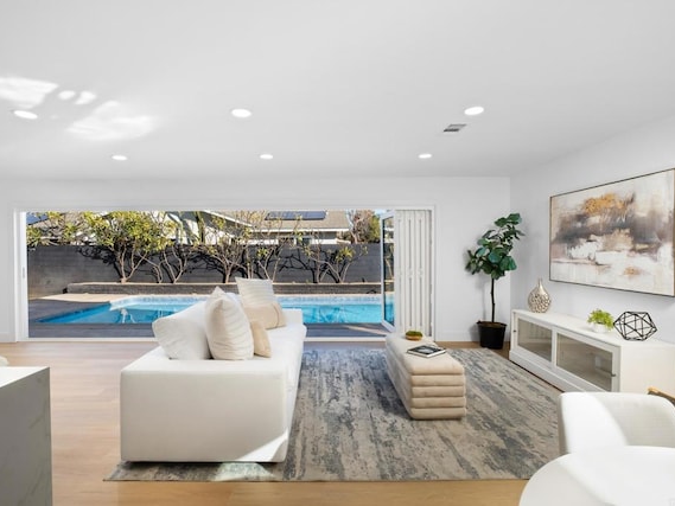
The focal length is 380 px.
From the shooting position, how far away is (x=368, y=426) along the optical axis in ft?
9.21

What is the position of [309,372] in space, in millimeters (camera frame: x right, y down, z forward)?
(-305, 1262, 3988)

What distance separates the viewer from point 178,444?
2.22 m

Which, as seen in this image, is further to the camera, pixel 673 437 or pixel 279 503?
pixel 279 503

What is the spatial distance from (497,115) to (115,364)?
4598 millimetres

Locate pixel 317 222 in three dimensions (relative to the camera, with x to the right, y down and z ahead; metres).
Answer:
(-0.69, -1.03, 12.66)

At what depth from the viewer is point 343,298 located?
1019 centimetres

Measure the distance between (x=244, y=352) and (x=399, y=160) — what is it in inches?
113

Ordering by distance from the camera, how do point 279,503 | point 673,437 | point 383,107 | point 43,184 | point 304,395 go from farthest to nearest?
1. point 43,184
2. point 304,395
3. point 383,107
4. point 279,503
5. point 673,437

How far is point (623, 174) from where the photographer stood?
348 cm

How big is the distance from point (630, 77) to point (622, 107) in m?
0.57

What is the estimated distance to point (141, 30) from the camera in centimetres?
173

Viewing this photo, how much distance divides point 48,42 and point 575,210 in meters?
4.48

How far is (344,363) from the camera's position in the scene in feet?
14.2

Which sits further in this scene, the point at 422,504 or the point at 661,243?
the point at 661,243

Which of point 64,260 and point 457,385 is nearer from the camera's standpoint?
point 457,385

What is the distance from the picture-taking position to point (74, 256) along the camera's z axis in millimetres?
10164

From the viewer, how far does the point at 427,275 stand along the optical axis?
5.51 meters

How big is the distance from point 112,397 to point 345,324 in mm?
4084

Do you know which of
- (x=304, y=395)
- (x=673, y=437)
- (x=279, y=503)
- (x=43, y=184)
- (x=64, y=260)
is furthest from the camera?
(x=64, y=260)

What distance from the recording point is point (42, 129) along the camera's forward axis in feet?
10.0

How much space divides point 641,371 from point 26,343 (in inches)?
277

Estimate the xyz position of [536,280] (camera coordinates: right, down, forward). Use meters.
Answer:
(2.47, 0.34, 4.85)
